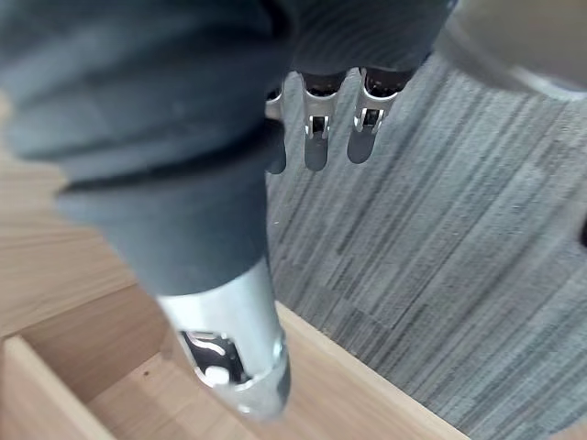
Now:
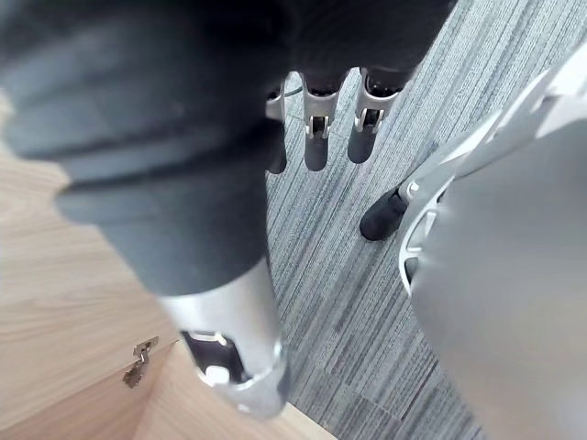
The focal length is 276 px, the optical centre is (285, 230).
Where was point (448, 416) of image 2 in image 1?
[434, 328]
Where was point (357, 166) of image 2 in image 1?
hidden
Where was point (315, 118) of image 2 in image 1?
on the gripper
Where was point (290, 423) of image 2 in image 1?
[294, 328]
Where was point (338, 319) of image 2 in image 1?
[341, 243]
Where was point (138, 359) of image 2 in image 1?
hidden
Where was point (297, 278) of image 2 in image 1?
[304, 205]
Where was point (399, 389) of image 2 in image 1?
[392, 304]
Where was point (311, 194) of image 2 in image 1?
hidden
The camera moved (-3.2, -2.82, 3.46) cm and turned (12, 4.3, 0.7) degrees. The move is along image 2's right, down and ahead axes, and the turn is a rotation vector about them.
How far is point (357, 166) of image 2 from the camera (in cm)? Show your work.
Same point in image 1: hidden, so can't triangulate
Depth ≈ 56.8 cm
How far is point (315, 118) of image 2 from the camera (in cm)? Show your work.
Same point in image 1: it moves with the camera, so can't triangulate
Depth ≈ 16.5 cm
